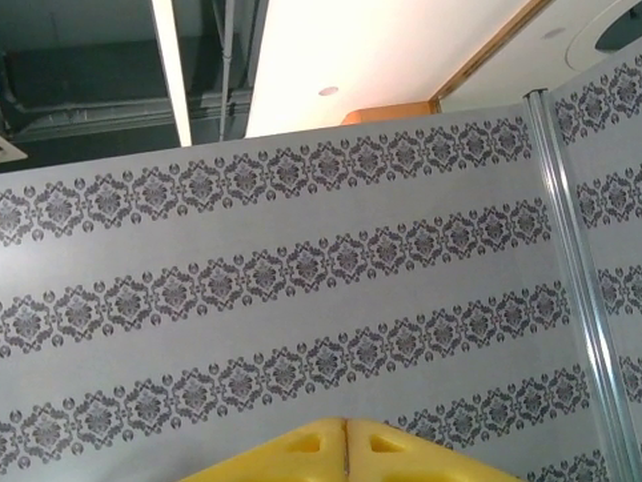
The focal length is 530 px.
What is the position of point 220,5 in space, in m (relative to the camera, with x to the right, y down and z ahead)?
(-0.680, -1.596, 3.587)

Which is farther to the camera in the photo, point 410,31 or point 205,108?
point 205,108

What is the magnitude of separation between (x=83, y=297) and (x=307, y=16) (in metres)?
2.222

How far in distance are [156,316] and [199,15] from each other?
366.0 centimetres

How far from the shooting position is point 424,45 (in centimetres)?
315.6

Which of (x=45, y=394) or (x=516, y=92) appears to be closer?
(x=45, y=394)

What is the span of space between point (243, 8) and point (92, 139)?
1.749m

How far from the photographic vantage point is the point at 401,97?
394.3cm

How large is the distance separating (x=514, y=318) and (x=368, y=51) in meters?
2.578

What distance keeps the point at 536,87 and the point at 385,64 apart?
1.725 metres

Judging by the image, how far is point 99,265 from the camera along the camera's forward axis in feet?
2.207

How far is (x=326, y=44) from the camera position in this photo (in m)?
2.882

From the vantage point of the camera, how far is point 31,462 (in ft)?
2.079

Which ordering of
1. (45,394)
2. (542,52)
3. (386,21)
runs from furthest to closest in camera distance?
1. (542,52)
2. (386,21)
3. (45,394)

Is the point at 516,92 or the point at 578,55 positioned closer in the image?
the point at 578,55

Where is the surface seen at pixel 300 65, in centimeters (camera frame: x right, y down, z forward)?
(-11.8, -102.3, 308.0)

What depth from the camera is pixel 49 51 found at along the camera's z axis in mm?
3630

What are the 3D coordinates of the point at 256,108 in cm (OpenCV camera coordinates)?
(-43.0, -88.9, 354.6)

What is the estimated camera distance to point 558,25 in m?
3.284

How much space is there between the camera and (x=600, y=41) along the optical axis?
370.8cm

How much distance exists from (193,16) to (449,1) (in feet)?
6.537

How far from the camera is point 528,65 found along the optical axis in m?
3.791

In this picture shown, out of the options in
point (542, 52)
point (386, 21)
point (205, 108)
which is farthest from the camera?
point (205, 108)
